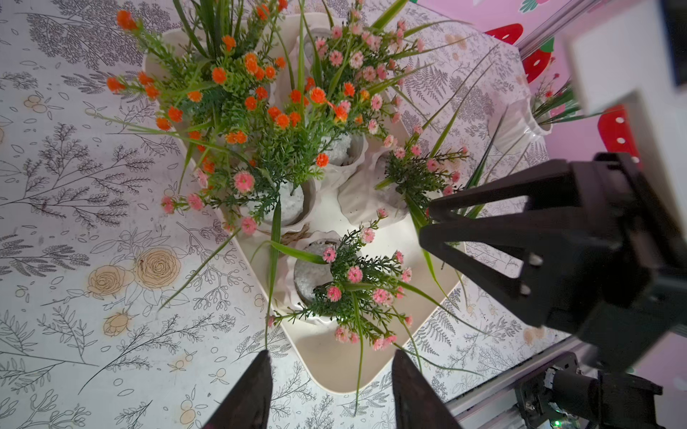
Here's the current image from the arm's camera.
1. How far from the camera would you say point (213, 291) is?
0.258 meters
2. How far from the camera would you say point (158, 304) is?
0.238 meters
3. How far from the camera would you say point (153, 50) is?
0.157 meters
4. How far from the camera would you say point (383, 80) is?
0.202 meters
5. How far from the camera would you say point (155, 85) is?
0.156 meters
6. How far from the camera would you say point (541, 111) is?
0.463 meters
